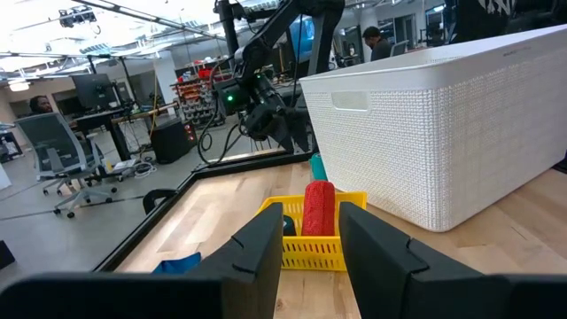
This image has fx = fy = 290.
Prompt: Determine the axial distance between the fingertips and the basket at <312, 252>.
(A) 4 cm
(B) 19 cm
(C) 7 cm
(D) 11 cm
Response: B

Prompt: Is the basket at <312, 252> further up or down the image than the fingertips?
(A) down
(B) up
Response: A

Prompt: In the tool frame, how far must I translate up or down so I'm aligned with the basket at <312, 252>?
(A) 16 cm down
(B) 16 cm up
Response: A

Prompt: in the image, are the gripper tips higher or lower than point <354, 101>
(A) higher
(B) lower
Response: B

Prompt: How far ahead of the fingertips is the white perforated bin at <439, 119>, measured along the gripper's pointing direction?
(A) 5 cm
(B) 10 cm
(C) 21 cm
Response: C

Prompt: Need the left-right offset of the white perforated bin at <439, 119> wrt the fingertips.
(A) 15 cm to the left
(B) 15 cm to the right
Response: B

